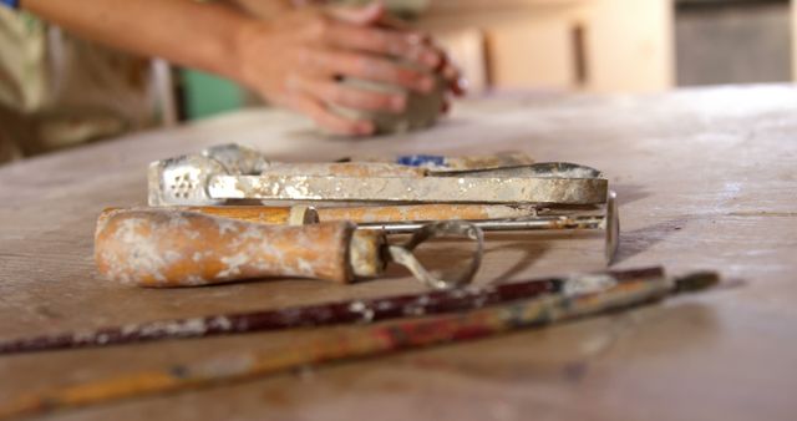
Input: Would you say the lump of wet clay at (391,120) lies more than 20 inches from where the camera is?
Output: Yes
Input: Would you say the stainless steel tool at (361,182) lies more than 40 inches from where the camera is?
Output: No
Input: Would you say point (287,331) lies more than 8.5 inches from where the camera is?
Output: Yes
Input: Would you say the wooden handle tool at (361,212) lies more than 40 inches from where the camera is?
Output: No
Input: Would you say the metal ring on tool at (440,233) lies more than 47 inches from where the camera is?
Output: No
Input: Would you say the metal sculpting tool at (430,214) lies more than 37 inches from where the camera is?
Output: No
